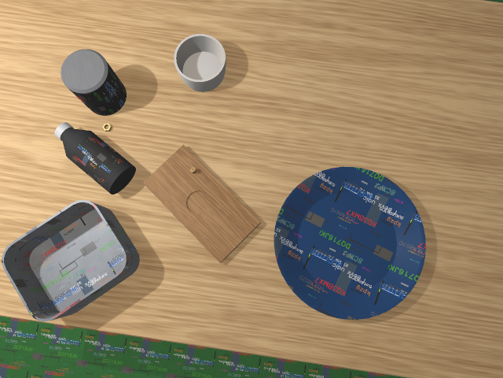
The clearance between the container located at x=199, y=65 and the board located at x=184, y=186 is 10 cm.
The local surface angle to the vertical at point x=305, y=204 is 66°.
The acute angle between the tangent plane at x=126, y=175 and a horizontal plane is 89°.
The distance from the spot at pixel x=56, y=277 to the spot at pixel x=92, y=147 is 23 cm.
